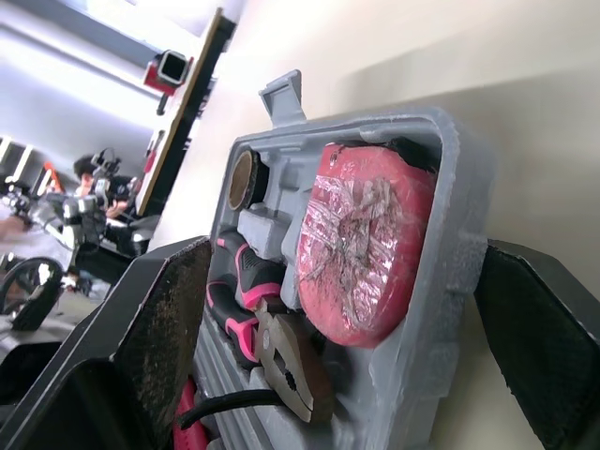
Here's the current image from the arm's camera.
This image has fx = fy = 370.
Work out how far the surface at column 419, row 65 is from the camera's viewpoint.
0.146 metres
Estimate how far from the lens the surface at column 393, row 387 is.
0.080 metres
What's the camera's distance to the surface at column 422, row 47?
0.149 metres
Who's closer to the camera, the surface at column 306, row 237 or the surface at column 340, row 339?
the surface at column 340, row 339
